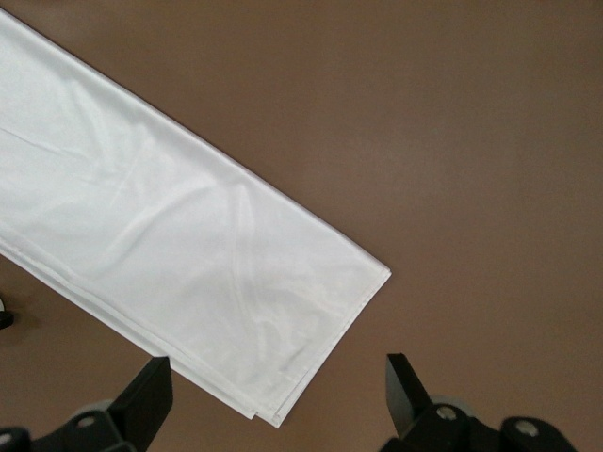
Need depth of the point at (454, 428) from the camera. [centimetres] 9.7 cm.
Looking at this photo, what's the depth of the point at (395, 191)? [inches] 23.4 in.
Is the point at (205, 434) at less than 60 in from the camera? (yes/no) Yes.
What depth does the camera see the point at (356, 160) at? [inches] 23.4 in.
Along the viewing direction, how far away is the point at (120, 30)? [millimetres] 597 mm.
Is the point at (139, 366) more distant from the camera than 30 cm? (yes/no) Yes.
